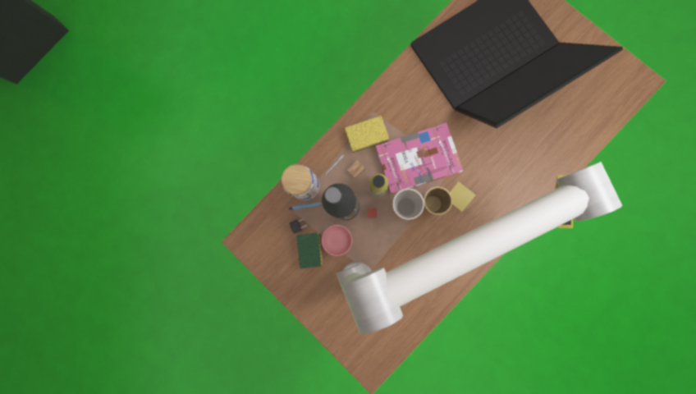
Operator: Depth to the laptop near column 501, row 59, please.
Robot: about 1095 millimeters
Operator: Can you estimate how far the laptop near column 501, row 59 is from point column 280, row 125?
Robot: about 1088 millimeters
Operator: How much larger is the depth of the sponge near column 367, row 134 than that of point column 575, row 76?
Robot: about 179 millimeters
Operator: What is the distance between the camera and the bowl near column 336, row 240?
Robot: about 1091 millimeters
Operator: Please identify which of point column 422, row 45 and point column 280, row 125 is nearest the camera.
Robot: point column 422, row 45
Operator: Range to the book near column 418, row 158?
Robot: about 1074 millimeters
Operator: Depth of point column 286, row 295 from the viewer?
Robot: about 1091 millimeters
